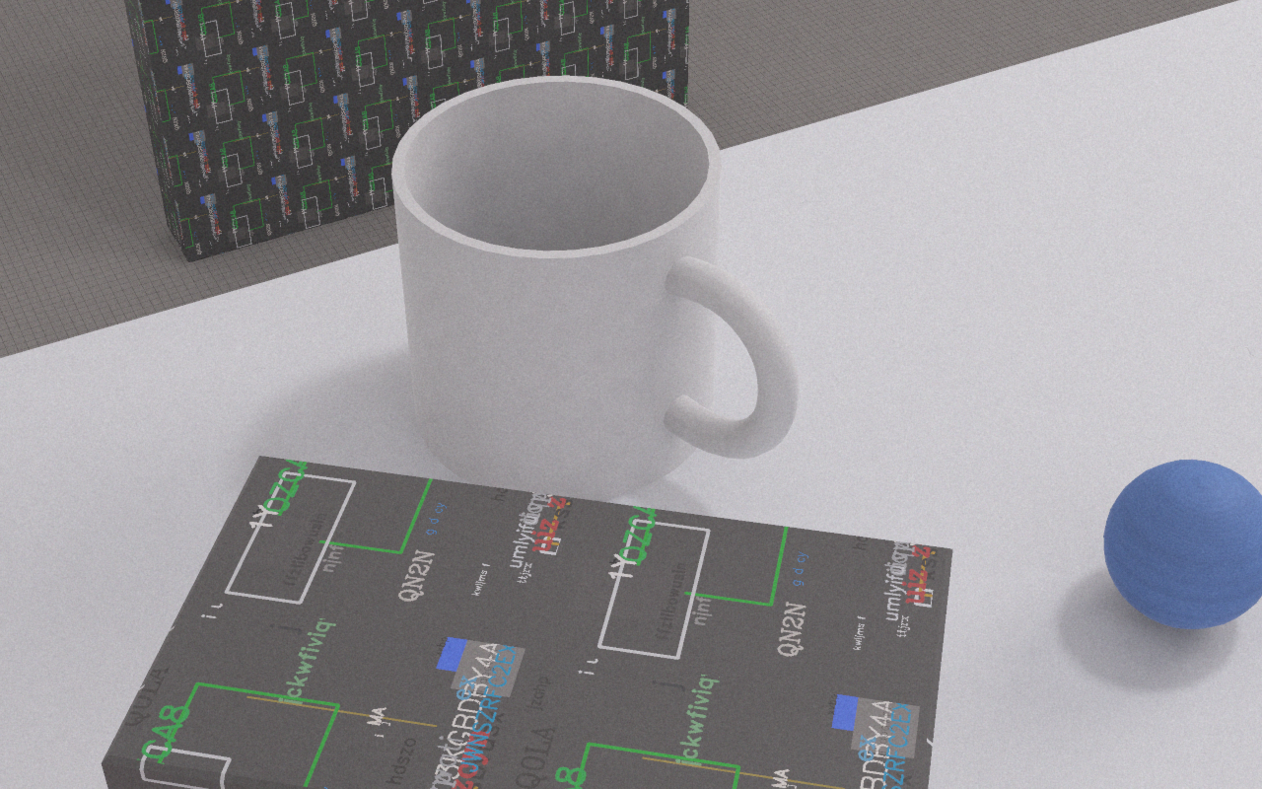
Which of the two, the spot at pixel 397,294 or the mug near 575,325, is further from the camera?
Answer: spot at pixel 397,294
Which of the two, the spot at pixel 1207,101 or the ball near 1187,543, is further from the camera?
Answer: spot at pixel 1207,101
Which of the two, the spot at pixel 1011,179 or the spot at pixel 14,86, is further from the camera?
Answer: spot at pixel 14,86
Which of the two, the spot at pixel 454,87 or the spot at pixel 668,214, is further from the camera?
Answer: spot at pixel 454,87
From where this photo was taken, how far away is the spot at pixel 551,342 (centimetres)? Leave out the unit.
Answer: 46.8
